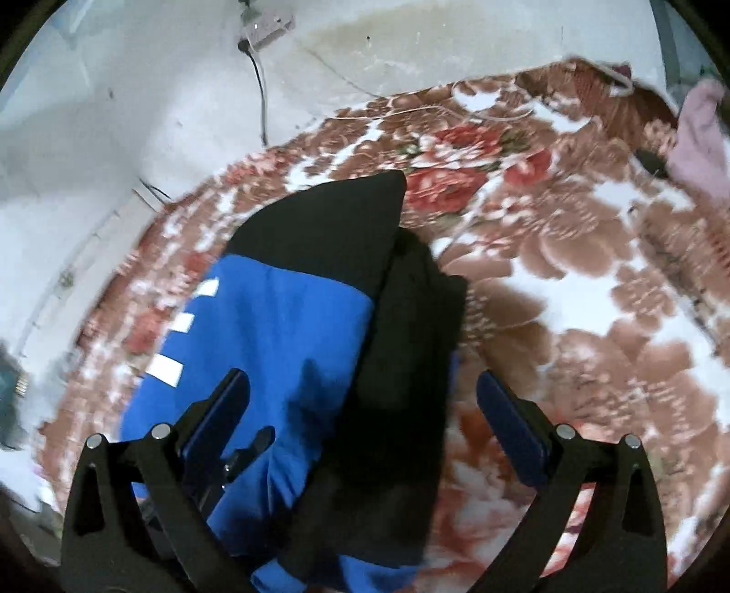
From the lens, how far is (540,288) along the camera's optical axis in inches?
9.18

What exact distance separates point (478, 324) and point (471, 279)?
5.7cm

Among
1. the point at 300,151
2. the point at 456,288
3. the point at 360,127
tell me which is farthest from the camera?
the point at 300,151

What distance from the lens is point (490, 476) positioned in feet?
0.480

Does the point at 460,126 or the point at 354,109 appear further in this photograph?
the point at 354,109

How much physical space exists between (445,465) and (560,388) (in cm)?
10.5

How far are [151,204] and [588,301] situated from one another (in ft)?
5.105

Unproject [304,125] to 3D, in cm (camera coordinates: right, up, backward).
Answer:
(-19.2, 53.0, -74.2)

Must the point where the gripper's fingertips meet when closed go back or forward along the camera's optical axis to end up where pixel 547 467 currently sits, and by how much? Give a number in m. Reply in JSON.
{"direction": "back", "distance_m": 0.075}

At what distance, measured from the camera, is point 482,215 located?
1.071ft

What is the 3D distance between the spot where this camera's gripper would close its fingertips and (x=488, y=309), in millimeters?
160

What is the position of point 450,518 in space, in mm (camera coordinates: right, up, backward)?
(56, -148, -135)

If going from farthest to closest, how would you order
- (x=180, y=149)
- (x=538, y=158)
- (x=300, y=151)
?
(x=180, y=149)
(x=300, y=151)
(x=538, y=158)

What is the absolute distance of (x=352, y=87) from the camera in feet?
2.054

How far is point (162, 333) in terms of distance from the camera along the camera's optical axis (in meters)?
0.421

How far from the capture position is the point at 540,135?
390mm

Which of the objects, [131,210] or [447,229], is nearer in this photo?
[447,229]

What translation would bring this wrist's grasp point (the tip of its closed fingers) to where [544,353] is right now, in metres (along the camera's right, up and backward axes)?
(0.145, -0.011, -0.062)

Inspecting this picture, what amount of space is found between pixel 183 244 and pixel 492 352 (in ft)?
2.635

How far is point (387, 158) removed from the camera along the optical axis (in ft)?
1.711

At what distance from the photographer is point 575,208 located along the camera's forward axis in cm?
27.5

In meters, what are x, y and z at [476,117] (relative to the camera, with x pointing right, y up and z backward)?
(0.238, 0.382, -0.478)

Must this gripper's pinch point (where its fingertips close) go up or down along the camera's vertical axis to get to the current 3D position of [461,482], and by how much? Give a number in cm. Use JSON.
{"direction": "down", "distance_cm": 9.1}

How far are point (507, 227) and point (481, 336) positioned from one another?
0.503ft

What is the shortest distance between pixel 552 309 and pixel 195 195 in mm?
1150

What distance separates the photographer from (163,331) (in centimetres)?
42.4

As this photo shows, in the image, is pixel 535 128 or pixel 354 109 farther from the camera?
pixel 354 109
